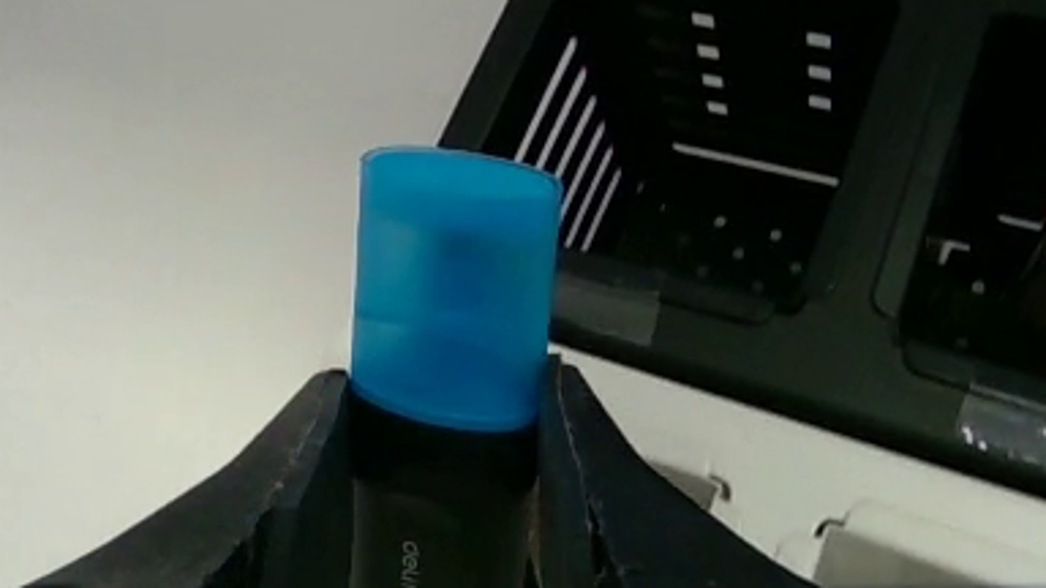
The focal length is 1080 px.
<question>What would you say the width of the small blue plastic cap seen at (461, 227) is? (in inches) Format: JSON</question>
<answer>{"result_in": 0.9}</answer>
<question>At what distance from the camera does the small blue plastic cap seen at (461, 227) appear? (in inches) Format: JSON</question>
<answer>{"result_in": 4.9}</answer>
